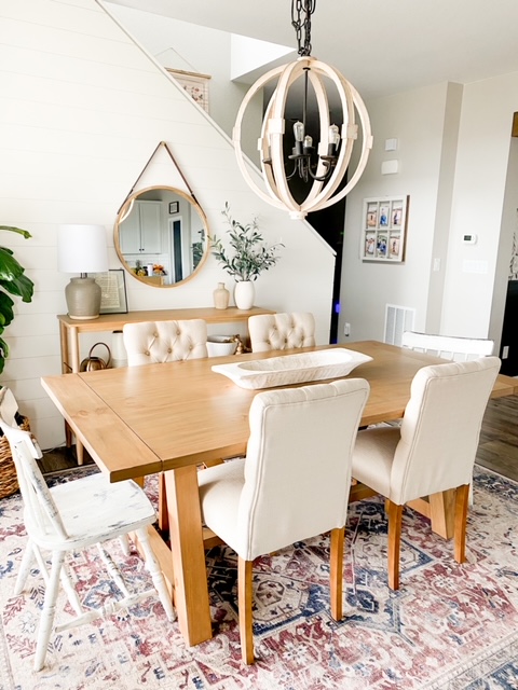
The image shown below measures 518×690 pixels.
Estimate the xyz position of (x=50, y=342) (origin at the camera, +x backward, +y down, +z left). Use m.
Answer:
(-3.33, -0.02, 1.34)

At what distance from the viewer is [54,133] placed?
3.14 meters

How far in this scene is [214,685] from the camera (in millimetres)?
1613

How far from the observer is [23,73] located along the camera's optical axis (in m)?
3.01

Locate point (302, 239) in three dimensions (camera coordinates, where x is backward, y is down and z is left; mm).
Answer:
(-4238, -863, -358)

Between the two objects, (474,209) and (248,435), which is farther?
(474,209)

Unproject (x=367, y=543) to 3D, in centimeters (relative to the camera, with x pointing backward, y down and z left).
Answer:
(-240, 92, -50)

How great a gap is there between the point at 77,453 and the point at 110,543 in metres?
0.99

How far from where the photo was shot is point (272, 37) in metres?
3.79

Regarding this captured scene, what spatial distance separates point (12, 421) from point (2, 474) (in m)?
1.23

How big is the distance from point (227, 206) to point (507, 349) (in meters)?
3.19

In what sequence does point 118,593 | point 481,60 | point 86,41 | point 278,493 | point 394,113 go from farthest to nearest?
point 394,113, point 481,60, point 86,41, point 118,593, point 278,493

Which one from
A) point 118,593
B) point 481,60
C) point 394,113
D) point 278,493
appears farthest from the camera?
point 394,113

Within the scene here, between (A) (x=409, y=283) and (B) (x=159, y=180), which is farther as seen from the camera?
(A) (x=409, y=283)

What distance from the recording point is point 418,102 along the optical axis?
192 inches

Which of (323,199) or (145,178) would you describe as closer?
(323,199)

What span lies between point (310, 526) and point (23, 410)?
2.31 metres

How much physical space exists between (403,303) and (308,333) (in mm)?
2428

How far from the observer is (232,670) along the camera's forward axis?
5.48 feet

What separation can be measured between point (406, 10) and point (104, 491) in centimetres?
329

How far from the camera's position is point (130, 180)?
344 centimetres

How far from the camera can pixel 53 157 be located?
10.4ft

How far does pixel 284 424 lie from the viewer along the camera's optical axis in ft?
4.98
